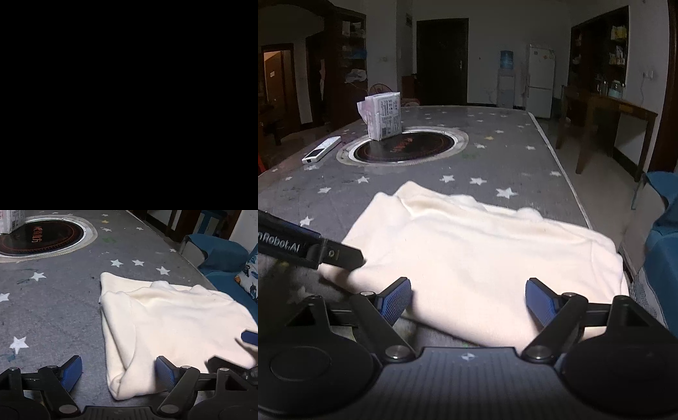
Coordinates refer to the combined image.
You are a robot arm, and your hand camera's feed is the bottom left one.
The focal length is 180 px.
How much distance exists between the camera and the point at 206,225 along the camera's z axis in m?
2.659

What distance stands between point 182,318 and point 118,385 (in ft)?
0.387

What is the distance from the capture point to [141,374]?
15.1 centimetres

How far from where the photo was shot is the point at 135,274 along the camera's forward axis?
0.306m

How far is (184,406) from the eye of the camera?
0.065 m

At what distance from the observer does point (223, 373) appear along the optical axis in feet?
0.289

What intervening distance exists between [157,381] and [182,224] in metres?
2.549

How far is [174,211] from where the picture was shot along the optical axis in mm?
2190

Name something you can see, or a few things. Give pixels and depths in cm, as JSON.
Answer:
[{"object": "white tissue pack", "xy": [8, 210], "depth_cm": 30.4}, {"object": "grey star-patterned table", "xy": [24, 297], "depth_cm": 21.4}, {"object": "cream-white garment", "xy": [176, 325], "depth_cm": 20.2}, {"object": "blue sofa", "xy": [233, 288], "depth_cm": 107.1}, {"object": "round black induction cooktop", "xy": [38, 238], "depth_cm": 34.9}]

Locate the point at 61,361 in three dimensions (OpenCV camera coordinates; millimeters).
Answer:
(-70, 49, 168)

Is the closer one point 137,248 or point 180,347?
point 180,347

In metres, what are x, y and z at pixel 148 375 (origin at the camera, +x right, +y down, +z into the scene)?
(0.018, 0.055, 0.152)

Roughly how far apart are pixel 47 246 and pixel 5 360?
0.273 m

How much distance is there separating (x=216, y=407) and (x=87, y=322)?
179 millimetres

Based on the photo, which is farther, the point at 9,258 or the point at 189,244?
the point at 189,244

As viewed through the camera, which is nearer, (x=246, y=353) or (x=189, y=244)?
(x=246, y=353)

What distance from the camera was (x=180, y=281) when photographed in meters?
0.326

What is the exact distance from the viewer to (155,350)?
6.86 inches
